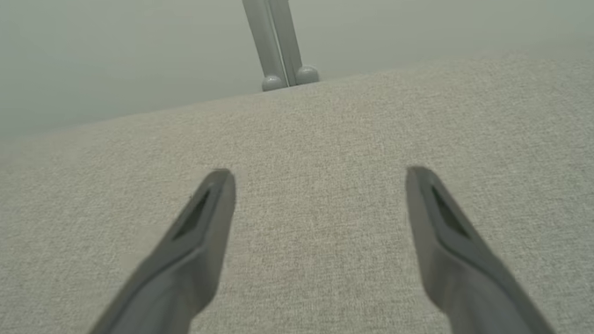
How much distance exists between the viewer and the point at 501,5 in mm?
661

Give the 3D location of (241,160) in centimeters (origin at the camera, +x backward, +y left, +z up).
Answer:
(-32.9, 4.3, 0.5)

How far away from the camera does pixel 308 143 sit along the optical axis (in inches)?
12.95

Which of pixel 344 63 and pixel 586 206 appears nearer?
pixel 586 206

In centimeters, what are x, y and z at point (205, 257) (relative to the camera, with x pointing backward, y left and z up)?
(-8.7, 1.8, -1.8)

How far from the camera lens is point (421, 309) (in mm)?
206

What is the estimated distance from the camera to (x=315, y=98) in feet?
1.29

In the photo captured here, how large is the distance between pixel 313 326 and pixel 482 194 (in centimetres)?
12.6

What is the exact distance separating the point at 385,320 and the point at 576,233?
0.11 meters

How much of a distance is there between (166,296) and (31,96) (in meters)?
0.85

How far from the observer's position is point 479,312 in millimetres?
74

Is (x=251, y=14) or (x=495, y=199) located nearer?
(x=495, y=199)

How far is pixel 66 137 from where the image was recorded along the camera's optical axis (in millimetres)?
432

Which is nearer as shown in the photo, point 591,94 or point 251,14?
point 591,94

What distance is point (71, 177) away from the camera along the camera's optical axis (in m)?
0.36

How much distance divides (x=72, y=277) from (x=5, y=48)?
641 millimetres

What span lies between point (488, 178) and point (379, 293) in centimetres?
10.5

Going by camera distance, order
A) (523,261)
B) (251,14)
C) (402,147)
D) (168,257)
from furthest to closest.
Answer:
(251,14)
(402,147)
(523,261)
(168,257)

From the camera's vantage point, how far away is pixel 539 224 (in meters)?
0.23

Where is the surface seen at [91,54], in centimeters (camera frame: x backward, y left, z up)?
(-72.9, 35.0, 19.1)

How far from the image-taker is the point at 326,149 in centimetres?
31.9

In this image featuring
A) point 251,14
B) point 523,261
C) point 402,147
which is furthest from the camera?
point 251,14

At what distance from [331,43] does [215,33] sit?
0.634ft
